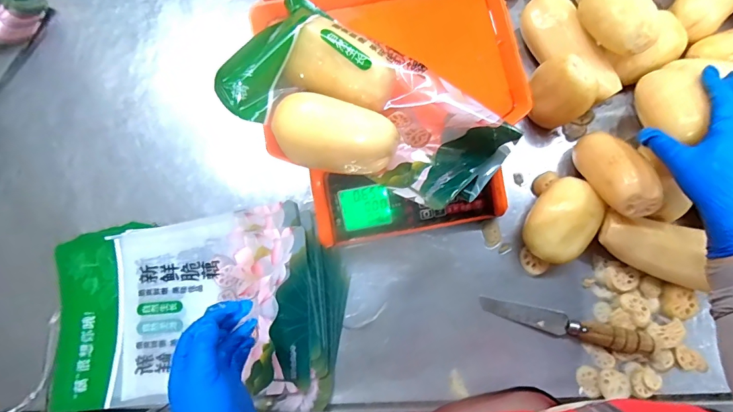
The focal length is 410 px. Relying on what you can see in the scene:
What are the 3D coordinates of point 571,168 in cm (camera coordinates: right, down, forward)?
(27.2, -5.0, 52.6)

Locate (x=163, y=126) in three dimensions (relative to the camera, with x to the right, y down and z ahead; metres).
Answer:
(-0.288, -0.113, 0.609)

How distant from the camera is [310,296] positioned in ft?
1.694

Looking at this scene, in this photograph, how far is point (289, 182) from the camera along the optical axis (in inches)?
22.52

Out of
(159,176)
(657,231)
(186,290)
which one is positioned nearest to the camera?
(657,231)

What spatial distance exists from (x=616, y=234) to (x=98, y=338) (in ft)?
2.074

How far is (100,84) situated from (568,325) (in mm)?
726

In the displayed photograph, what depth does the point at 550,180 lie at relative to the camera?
521 mm

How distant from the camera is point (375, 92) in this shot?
40.0 cm

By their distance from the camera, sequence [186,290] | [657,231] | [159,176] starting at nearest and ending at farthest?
[657,231], [186,290], [159,176]

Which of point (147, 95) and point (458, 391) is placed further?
point (147, 95)

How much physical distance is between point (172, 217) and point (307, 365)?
26.7 centimetres

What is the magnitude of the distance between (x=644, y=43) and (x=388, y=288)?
0.431 meters

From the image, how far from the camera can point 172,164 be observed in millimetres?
594

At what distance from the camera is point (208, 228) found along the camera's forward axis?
546 mm

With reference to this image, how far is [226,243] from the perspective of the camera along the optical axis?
1.777 feet

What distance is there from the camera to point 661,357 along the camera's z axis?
47.2 centimetres

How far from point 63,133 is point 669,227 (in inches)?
32.23

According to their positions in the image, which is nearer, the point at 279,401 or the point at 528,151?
the point at 279,401

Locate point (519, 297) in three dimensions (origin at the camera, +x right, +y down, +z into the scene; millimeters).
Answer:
(197, 117, 510)

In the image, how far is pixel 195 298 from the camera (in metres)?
0.529

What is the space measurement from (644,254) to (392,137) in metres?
0.333

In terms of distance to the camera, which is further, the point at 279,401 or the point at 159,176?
the point at 159,176
